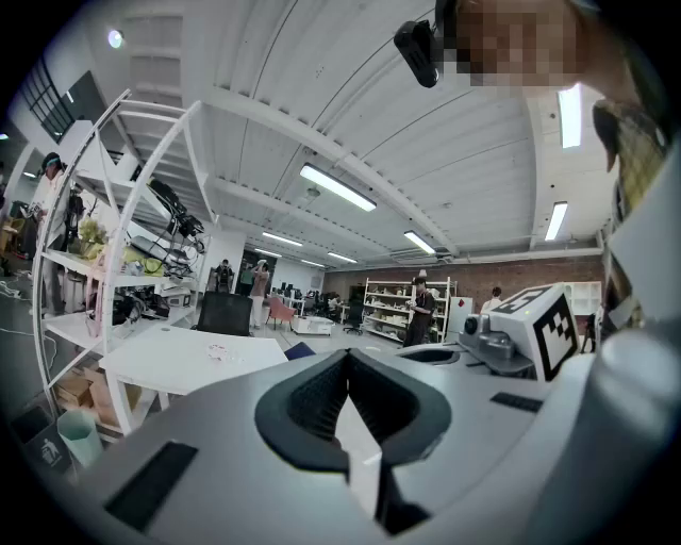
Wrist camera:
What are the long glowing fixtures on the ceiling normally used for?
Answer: They are used to light up the room.
Give me the range from the camera to pixel (215, 194). Give it in metres. Reply in plain English.
Answer: The depth is 2.98 meters.
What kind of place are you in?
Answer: A large indoor workspace or lab
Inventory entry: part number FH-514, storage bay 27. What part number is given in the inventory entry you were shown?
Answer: FH-514
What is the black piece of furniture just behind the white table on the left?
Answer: An office chair
How far away does pixel (388, 303) sit from the point where this was shot in metres? Reply in plain English.
Answer: Maybe 4.96 meters.
What distance separates the point at (217, 351) from the camera in metres? Reply in plain English.
Answer: Somewhere near 0.56 meters.
Checking: how far is pixel (286, 279) from my camera right now in metres? Reply in plain English.
Answer: Close to 5.56 meters.
